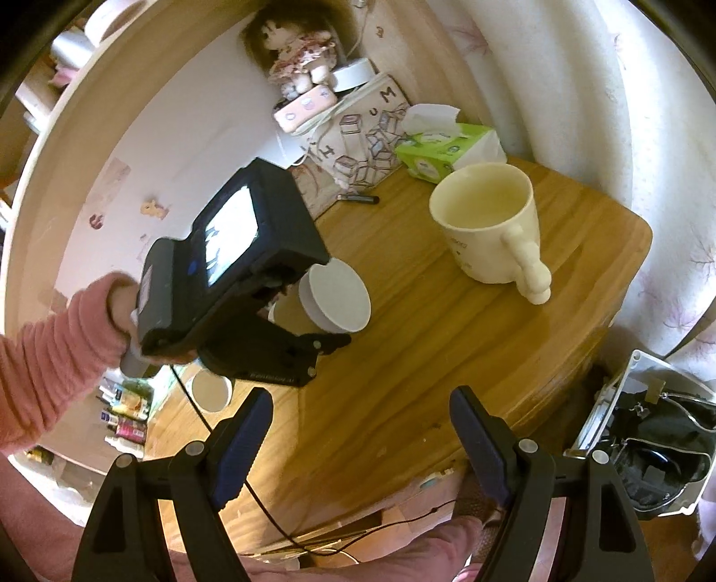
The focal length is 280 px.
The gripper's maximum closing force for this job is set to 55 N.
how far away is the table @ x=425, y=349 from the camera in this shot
25.8 centimeters

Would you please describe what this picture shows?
A wide-angle view shows a wooden desk with a cream mug, a green tissue pack and a white cup-like container, while a person in a pink sleeve holds a black gripper device on the left.

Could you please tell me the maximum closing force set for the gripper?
55 N

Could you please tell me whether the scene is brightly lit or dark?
The scene is brightly lit, and the objects on the tabletop are easy to see.

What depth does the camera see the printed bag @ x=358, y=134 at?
38.7 centimeters

